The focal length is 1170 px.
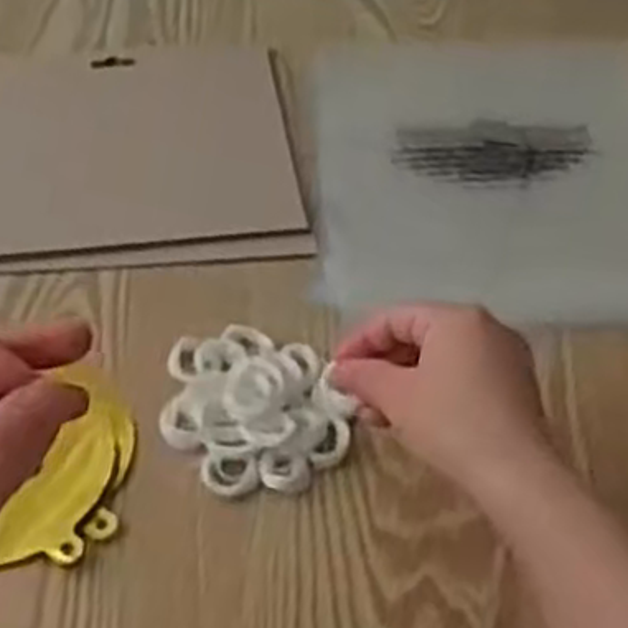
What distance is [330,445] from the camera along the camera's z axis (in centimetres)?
55.4

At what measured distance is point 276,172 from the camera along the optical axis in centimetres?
67.8

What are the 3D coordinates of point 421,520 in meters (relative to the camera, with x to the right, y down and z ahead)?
(0.049, 0.095, 0.537)

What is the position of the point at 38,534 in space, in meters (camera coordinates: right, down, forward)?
(-0.121, 0.097, 0.511)

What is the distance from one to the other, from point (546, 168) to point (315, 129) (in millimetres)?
137

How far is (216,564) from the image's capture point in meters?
0.52

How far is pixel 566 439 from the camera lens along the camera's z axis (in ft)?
1.89

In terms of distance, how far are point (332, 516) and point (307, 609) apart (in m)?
0.05

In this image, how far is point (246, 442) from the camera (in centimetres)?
54.1

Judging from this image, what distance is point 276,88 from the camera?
0.72 metres

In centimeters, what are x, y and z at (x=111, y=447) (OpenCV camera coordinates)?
(-9.6, 6.3, 54.9)

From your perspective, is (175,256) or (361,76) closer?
(175,256)

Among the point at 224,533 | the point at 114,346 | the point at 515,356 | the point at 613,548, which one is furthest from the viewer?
the point at 114,346

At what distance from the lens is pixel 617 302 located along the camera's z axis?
63.4cm

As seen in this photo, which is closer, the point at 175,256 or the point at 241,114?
the point at 175,256

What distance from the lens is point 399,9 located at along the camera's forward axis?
2.585 ft

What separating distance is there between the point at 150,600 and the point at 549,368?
23.7 cm

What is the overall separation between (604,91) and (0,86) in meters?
0.37

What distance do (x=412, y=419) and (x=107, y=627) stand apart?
0.16 metres

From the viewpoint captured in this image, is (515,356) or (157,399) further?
(157,399)

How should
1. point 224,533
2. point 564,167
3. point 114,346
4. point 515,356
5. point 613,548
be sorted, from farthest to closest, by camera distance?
point 564,167
point 114,346
point 224,533
point 515,356
point 613,548

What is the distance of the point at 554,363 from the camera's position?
60.6 centimetres

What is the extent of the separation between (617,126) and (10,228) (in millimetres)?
361
